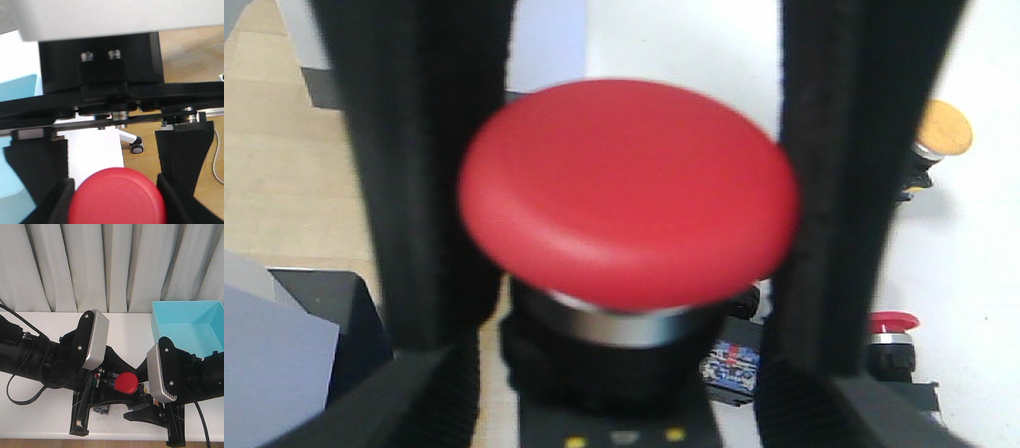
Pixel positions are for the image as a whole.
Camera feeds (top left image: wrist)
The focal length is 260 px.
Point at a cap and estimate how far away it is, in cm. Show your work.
Position in the image: (117, 217)
Endpoints: (68, 211), (165, 211)
Size in pixels = 165 - 68 = 97 px
Real size ~ 3.3 cm
Depth = focal length * real size / size in pixels = 260 * 3.3 / 97 = 8.8 cm
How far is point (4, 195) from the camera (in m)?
0.333
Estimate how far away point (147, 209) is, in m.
0.089
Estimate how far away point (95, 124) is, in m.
0.141
